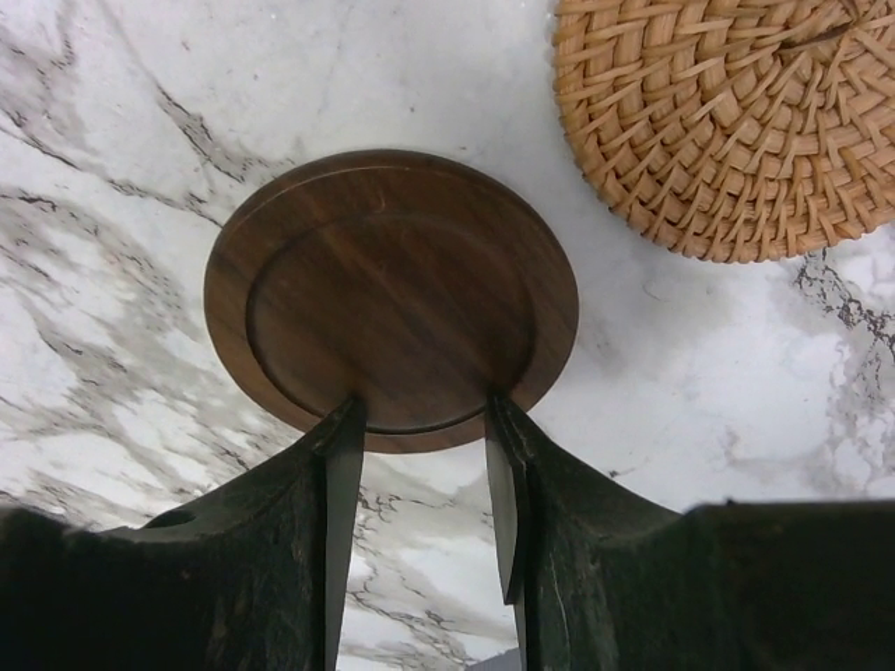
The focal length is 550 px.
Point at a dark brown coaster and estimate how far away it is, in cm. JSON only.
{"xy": [389, 278], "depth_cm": 12.4}
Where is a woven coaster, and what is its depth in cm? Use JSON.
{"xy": [729, 122], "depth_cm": 10.4}
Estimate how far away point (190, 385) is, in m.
0.15
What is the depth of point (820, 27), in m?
0.09
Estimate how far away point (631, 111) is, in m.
0.10
